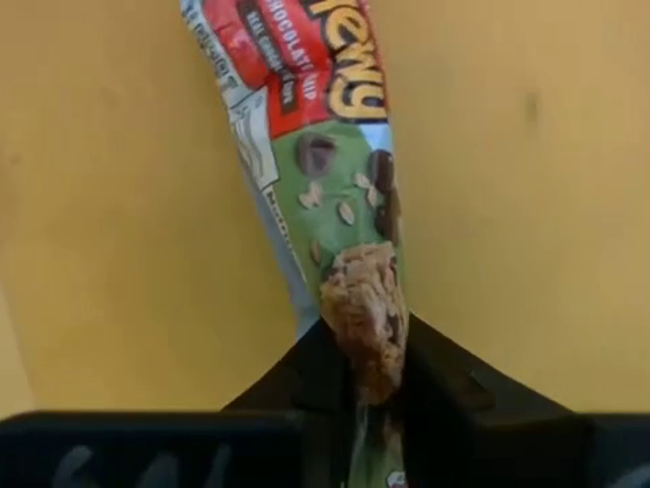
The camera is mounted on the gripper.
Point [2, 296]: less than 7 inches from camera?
Yes

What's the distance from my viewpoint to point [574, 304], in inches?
Roughly 4.4 inches

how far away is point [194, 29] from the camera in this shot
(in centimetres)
Roughly 8.3 centimetres

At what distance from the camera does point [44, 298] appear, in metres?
Roughly 0.094 metres

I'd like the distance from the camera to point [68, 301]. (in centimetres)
Roughly 9.5 centimetres

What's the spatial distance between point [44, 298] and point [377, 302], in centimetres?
Roughly 7.2 centimetres

